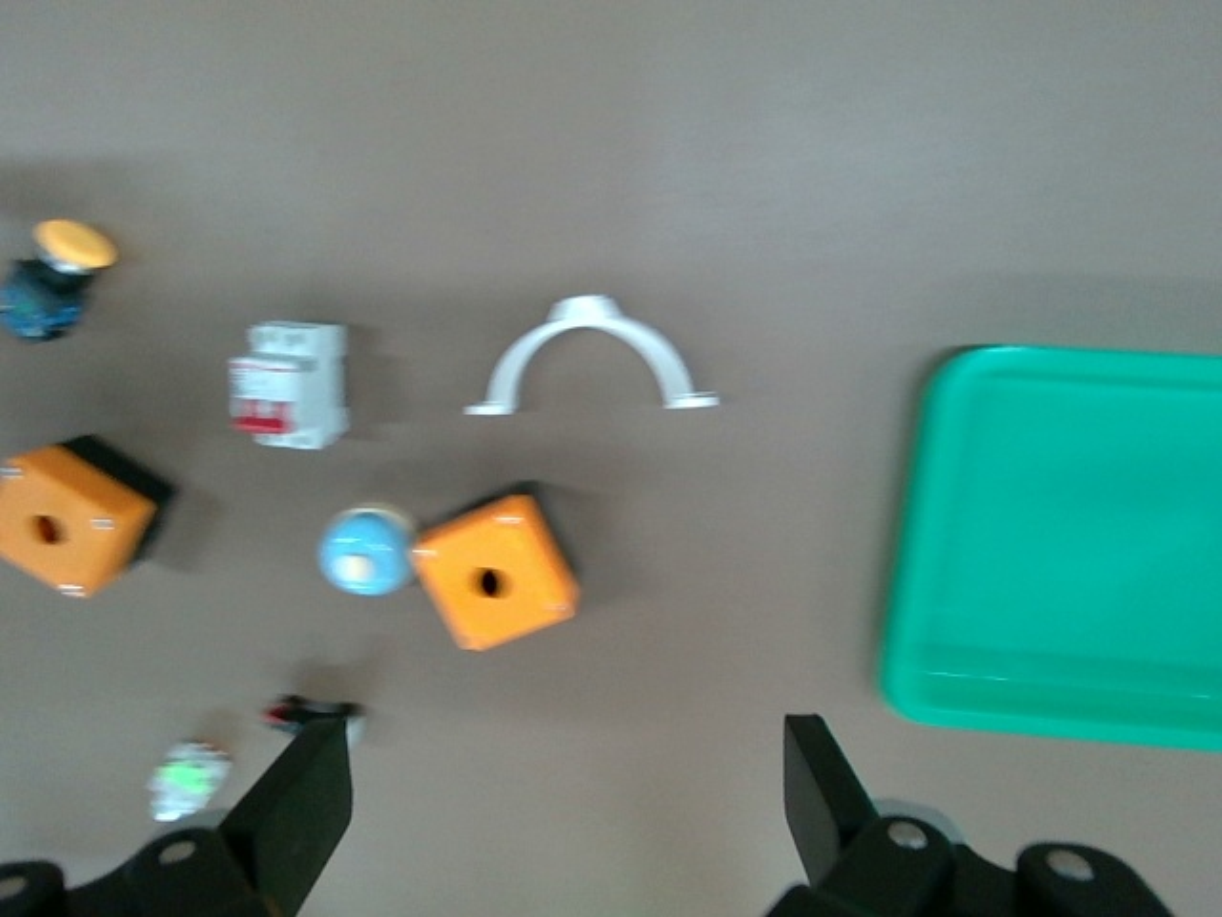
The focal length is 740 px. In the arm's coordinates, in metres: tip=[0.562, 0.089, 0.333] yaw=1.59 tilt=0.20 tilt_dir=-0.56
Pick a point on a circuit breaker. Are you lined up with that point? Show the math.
Circuit breaker: at (287, 386)
Where the gripper would land: (649, 409)
Gap right in the image ≈ -0.210 m
Gap up in the image ≈ 0.028 m
Image right, in the arm's axes = (cos(yaw), sin(yaw)) = (cos(1.59), sin(1.59)) = (-0.019, 1.000)
Image up, in the arm's axes = (-sin(yaw), cos(yaw)) = (-1.000, -0.019)
Move = gap right × image right + gap up × image up = -0.210 × (-0.019, 1.000) + 0.028 × (-1.000, -0.019) = (-0.024, -0.211) m
New position = tip + move = (0.562, 0.089) + (-0.024, -0.211) = (0.538, -0.122) m
Distance to move = √((-0.024)² + (-0.211)²) = 0.212 m
Lined up (within 0.02 m)? 0.212 ≥ 0.02, so no
